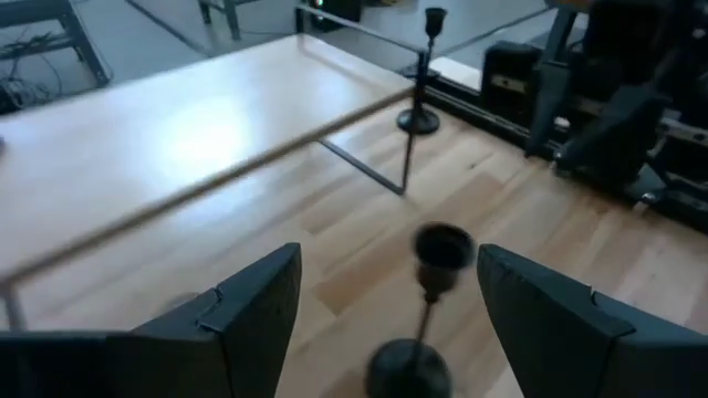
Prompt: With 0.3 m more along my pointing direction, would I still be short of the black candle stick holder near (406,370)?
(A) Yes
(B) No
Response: (B)

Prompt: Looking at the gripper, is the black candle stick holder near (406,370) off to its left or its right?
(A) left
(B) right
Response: (B)

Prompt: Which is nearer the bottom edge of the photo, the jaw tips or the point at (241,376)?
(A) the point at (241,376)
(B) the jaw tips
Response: (A)

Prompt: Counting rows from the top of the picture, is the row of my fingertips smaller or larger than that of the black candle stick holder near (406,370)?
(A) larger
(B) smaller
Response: (B)

